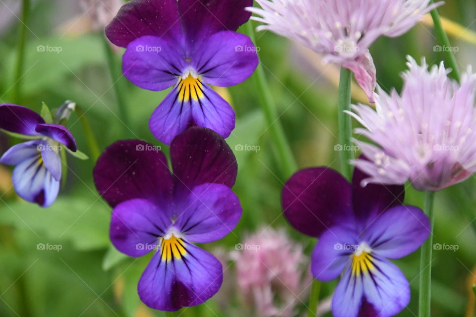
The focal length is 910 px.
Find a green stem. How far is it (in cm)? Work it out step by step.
Pixel: (273, 117)
Edges: (246, 24), (289, 175)
Size in pixels = √((289 − 246)² + (175 − 24)²) = 157 px
Actual size ≈ 3.0 cm
Distance = focal length × actual size / size in pixels = 910 × 3.0 / 157 = 17.4 cm
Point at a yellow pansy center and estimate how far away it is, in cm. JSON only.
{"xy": [362, 260], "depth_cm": 12.7}
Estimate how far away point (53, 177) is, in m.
0.134
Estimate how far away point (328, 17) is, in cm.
12.2
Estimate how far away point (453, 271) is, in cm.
23.3
